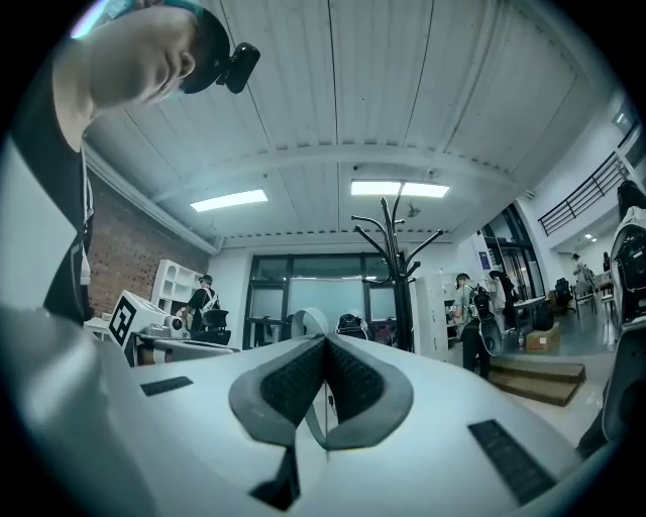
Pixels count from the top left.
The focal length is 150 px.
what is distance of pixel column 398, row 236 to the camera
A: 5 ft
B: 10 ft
B
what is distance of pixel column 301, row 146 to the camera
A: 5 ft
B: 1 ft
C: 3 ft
A
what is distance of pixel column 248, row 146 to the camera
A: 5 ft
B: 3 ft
A
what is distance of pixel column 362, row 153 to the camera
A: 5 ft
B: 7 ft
A
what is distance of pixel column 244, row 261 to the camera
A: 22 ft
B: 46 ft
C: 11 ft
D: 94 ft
C
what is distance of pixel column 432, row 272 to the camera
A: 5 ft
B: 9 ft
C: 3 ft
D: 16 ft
B
